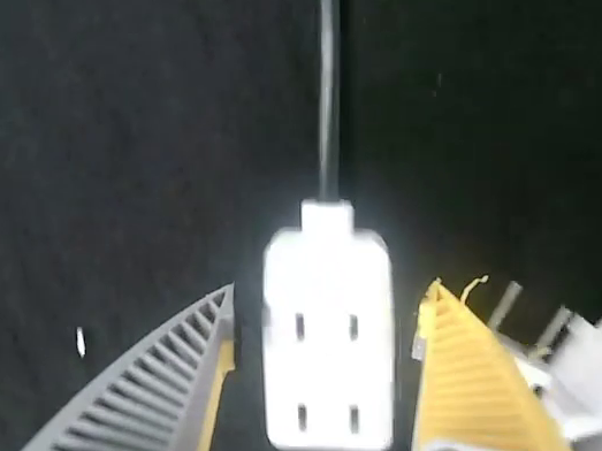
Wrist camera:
distance from camera to the white outlet socket at x=327, y=337? A rough figure will do. Write numbers in words.
Answer:
One hundred sixteen millimetres
Is the spot at pixel x=30, y=259 in excess of 200 millimetres from the lens?
Answer:
No
Okay, the spot at pixel x=311, y=388 versus the spot at pixel x=527, y=430: which one's closer to the camera?
Answer:
The spot at pixel x=527, y=430
How far apart, point to point, are the spot at pixel x=30, y=259 and the white outlet socket at x=327, y=337? A rough figure will do. Write numbers in words.
Answer:
Eighty-three millimetres
How far does the camera sit from the spot at pixel x=601, y=243? A rough figure will do. Write numbers in words.
Answer:
One hundred twenty-two millimetres
How far is the spot at pixel x=239, y=82 from where the picture was taken? A rough figure will do. Write numbers in words.
Answer:
One hundred twenty-three millimetres
Where along the depth axis is the spot at pixel x=218, y=414, counting from the camera? A rough figure will do. Write numbers in words.
Answer:
One hundred forty-four millimetres
